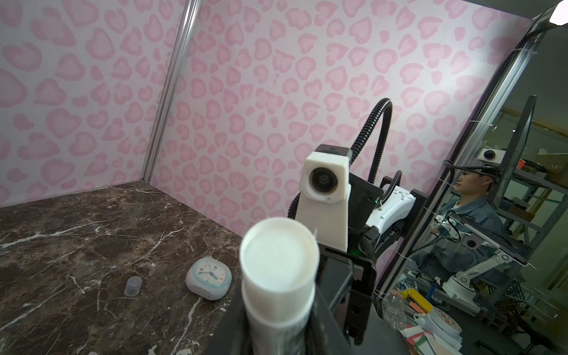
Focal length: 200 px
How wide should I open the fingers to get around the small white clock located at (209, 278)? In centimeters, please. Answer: Roughly 10.3cm.
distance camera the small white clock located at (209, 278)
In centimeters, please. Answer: Somewhere near 47.1cm.
